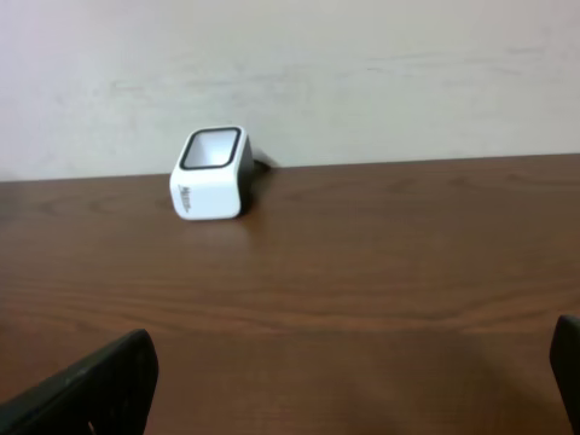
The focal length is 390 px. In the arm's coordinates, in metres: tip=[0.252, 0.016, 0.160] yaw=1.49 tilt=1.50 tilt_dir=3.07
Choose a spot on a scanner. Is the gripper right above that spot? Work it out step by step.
Scanner: pixel (210, 189)
Spot straight below the gripper: below the picture
Gap right in the picture ≈ -0.176 m
Gap up in the picture ≈ 0.363 m
Picture right, in the arm's axes = (cos(yaw), sin(yaw)) = (cos(1.49), sin(1.49)) = (0.081, 0.997)
Picture up, in the arm's axes = (-sin(yaw), cos(yaw)) = (-0.997, 0.081)
Move = gap right × picture right + gap up × picture up = -0.176 × (0.081, 0.997) + 0.363 × (-0.997, 0.081) = (-0.376, -0.146) m
Target = tip + move = (0.252, 0.016) + (-0.376, -0.146) = (-0.124, -0.130) m
Length of the move = √((-0.376)² + (-0.146)²) = 0.403 m
Lined up (within 0.02 m)? 0.403 ≥ 0.02, so no
